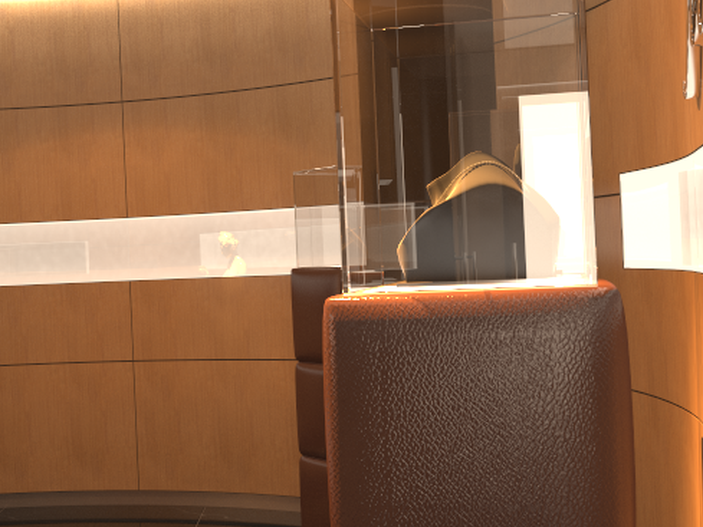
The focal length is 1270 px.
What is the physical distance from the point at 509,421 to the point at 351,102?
56 centimetres

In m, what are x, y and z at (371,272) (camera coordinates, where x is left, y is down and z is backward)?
(-0.03, 0.01, -2.05)

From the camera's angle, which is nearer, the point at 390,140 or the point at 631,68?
the point at 390,140

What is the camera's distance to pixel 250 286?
784 cm

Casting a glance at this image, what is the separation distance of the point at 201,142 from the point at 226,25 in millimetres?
746

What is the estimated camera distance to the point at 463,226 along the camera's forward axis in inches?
79.6

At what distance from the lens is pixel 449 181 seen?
203 centimetres

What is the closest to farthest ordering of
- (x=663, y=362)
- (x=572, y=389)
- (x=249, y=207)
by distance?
(x=572, y=389)
(x=663, y=362)
(x=249, y=207)

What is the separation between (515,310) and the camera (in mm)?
1975

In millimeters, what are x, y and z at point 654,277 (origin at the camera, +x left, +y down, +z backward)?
(-1198, 56, -5135)

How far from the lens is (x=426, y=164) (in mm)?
2032

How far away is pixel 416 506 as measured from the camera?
200cm

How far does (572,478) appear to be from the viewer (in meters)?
1.96

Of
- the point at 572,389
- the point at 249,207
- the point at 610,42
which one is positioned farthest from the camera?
the point at 249,207

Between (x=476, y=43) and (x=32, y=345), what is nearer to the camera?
(x=476, y=43)

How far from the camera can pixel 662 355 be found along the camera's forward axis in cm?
509

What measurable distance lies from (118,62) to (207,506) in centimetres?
289

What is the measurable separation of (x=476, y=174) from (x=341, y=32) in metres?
0.32

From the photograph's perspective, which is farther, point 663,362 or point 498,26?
point 663,362

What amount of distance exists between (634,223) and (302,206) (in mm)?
1874

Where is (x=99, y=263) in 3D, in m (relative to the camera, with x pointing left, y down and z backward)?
(1.62, 0.00, -8.14)

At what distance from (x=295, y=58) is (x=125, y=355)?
2.19 m

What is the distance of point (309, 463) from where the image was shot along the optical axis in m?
6.56
